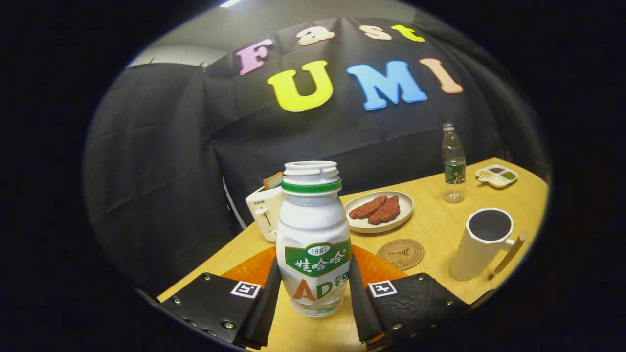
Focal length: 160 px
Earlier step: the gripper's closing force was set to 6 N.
Which is further off, the point at (221, 205) or the point at (376, 269)?
Answer: The point at (221, 205).
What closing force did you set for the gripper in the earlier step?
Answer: I set the closing force to 6 N.
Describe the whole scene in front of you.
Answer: A light wooden table holds a white drink bottle between my gripper's fingers, a plate with reddish-brown pieces of what looks like meat, a round coaster, a mug and a clear bottle with a green label. Behind the table hangs a black cloth backdrop with colourful letters spelling 'Fast UMI'.
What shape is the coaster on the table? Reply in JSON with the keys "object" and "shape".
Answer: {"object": "coaster", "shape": "round"}
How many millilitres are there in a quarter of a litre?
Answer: 250 millilitres
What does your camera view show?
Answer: A gripper is at a white bottle with a green label on a wooden table, with a plate of meat, a mug and other items behind it.
How far are the toaster at (265, 212) and the point at (265, 89) from each other?
Answer: My estimate is 0.696 m.
